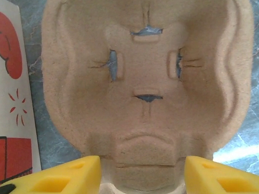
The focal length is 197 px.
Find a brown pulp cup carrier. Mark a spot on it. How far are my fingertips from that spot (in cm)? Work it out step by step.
Where the fingertips would meet: at (142, 165), depth ≈ 9.4 cm
Brown pulp cup carrier: at (146, 72), depth ≈ 13.6 cm
Ahead = object depth - fingertip depth = 13.6 - 9.4 = 4.2 cm
Right of the fingertips ≈ 0.4 cm
Down from the fingertips ≈ -4.9 cm
Distance = √(ahead² + right² + down²) = √(4.2² + 0.4² + (-4.9)²) = 6.5 cm
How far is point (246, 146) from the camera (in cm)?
14.1
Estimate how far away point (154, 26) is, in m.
0.128
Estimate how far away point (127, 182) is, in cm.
9.9
